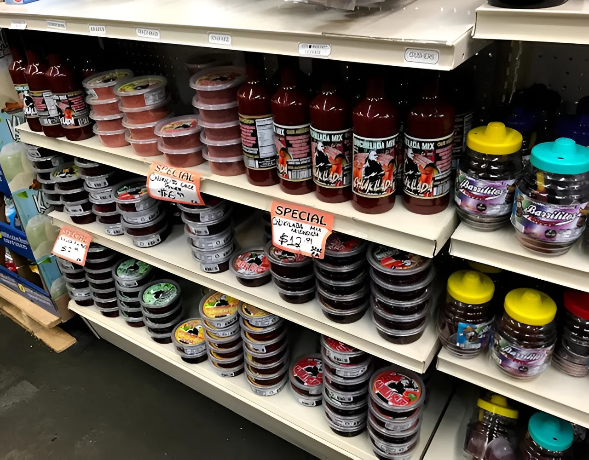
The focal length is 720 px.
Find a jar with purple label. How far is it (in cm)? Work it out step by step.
Pixel: (488, 176)
Endpoints: (477, 230), (498, 121)
Size in the image = √((498 − 477)² + (230 − 121)²) = 111 px
Physical size ≈ 19.9 cm
Depth = focal length × physical size ÷ size in the image = 720 × 19.9 ÷ 111 = 129.1 cm
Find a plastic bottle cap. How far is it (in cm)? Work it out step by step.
Pixel: (494, 139)
Endpoints: (466, 138), (522, 140)
Size in the image = √((522 − 466)² + (140 − 138)²) = 56 px
Physical size ≈ 9.8 cm
Depth = focal length × physical size ÷ size in the image = 720 × 9.8 ÷ 56 = 126.0 cm
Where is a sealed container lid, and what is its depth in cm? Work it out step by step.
Pixel: (395, 260)
Endpoints: (366, 254), (429, 266)
Size in the image = √((429 − 366)² + (266 − 254)²) = 64 px
Physical size ≈ 12.9 cm
Depth = focal length × physical size ÷ size in the image = 720 × 12.9 ÷ 64 = 145.1 cm
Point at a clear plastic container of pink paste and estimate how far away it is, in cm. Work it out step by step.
Pixel: (111, 137)
Endpoints: (92, 130), (128, 142)
Size in the image = √((128 − 92)² + (142 − 130)²) = 38 px
Physical size ≈ 9.6 cm
Depth = focal length × physical size ÷ size in the image = 720 × 9.6 ÷ 38 = 181.9 cm
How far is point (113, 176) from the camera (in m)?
1.98
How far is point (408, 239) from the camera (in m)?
1.33
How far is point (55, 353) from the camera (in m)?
2.44
